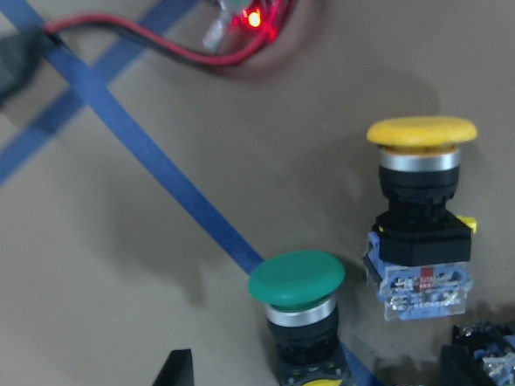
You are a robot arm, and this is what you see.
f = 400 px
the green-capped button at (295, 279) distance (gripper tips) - 0.035 m.
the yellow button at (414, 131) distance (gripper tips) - 0.093 m.
